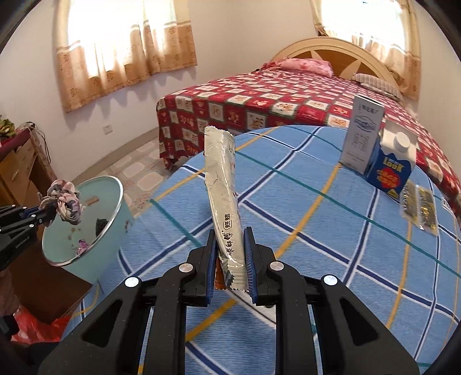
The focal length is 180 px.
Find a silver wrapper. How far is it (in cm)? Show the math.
Location: (223, 190)
Opposite edges: (211, 210), (238, 208)
Span in the image = sqrt((238 - 211)**2 + (210 - 208)**2) = 27 px
True span ~ 1.9 cm
Distance = focal length * true span / span in the image = 180 * 1.9 / 27 = 12.7 cm
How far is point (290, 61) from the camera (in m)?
1.56
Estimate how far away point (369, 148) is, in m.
0.22
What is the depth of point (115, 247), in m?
0.23
